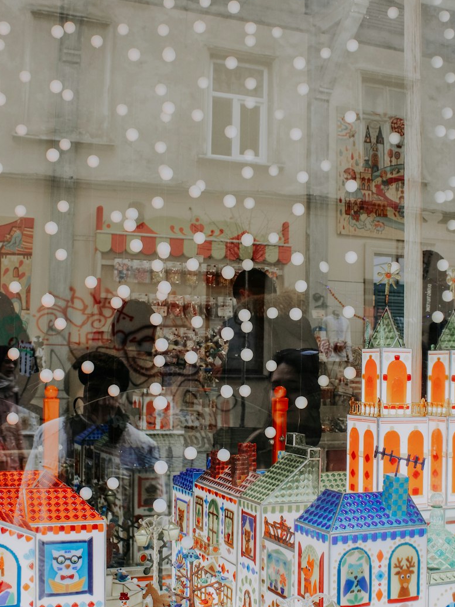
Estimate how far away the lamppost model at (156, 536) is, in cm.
182.2
